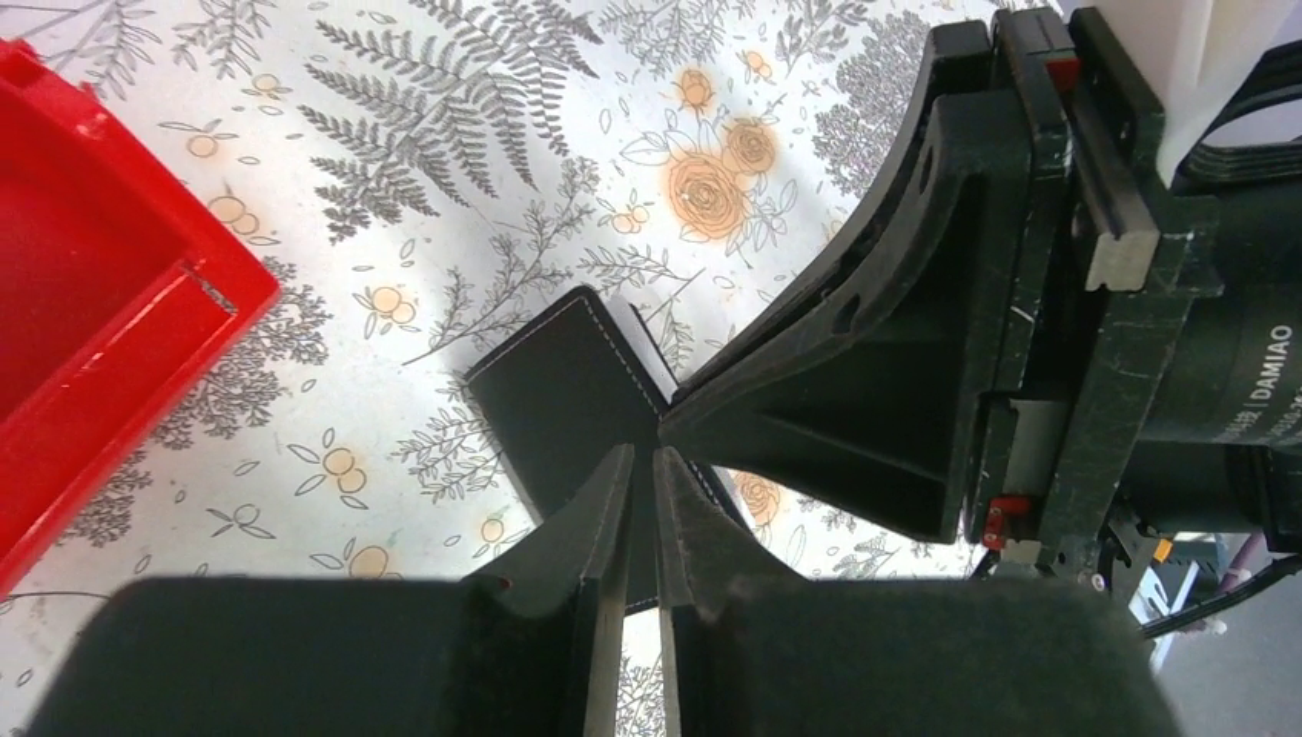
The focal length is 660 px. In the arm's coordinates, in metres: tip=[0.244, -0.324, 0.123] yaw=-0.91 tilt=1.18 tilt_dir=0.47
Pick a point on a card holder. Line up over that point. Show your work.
Card holder: at (567, 395)
Where the gripper would land: (522, 495)
Offset right in the picture ≈ 0.002 m
Offset up in the picture ≈ 0.029 m
Picture right, in the arm's axes = (cos(yaw), sin(yaw)) = (cos(-0.91), sin(-0.91)) = (0.614, -0.790)
Picture up, in the arm's axes = (-sin(yaw), cos(yaw)) = (0.790, 0.614)
Move = offset right × picture right + offset up × picture up = 0.002 × (0.614, -0.790) + 0.029 × (0.790, 0.614) = (0.024, 0.016) m
New position = tip + move = (0.244, -0.324) + (0.024, 0.016) = (0.268, -0.308) m
Distance to move = √(0.024² + 0.016²) = 0.029 m
Lined up to begin with (within 0.02 m)? 0.029 ≥ 0.02, so no
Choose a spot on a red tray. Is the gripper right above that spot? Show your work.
Red tray: at (92, 367)
Where the gripper would land: (522, 495)
Offset right in the picture ≈ -0.123 m
Offset up in the picture ≈ 0.024 m
Picture right, in the arm's axes = (cos(yaw), sin(yaw)) = (cos(-0.91), sin(-0.91)) = (0.614, -0.790)
Picture up, in the arm's axes = (-sin(yaw), cos(yaw)) = (0.790, 0.614)
Move = offset right × picture right + offset up × picture up = -0.123 × (0.614, -0.790) + 0.024 × (0.790, 0.614) = (-0.057, 0.112) m
New position = tip + move = (0.244, -0.324) + (-0.057, 0.112) = (0.187, -0.212) m
Distance to move = √((-0.057)² + 0.112²) = 0.126 m
Lined up (within 0.02 m)? 0.126 ≥ 0.02, so no
